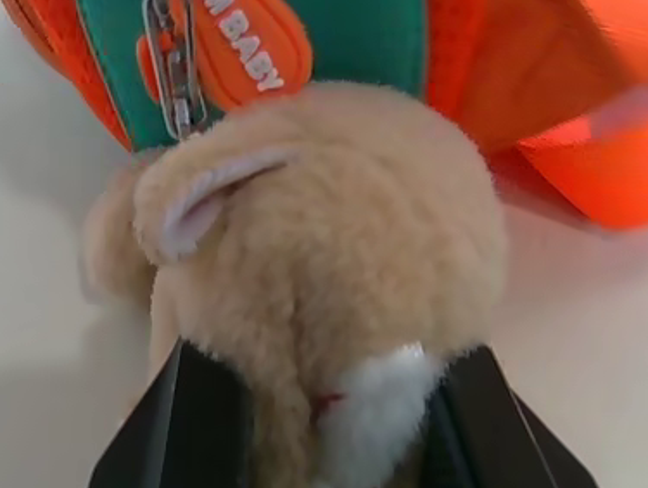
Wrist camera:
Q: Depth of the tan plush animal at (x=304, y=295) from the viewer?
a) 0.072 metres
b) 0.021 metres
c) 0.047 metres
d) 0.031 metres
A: a) 0.072 metres
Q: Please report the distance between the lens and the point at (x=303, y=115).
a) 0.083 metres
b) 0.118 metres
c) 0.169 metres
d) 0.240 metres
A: a) 0.083 metres
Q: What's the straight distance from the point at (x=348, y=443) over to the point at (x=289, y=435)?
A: 0.006 metres
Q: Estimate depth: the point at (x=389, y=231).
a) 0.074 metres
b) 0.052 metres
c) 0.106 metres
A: a) 0.074 metres
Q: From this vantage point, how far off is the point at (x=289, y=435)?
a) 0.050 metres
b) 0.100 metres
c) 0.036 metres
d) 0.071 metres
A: d) 0.071 metres
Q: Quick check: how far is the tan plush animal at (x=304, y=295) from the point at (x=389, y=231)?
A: 0.011 metres
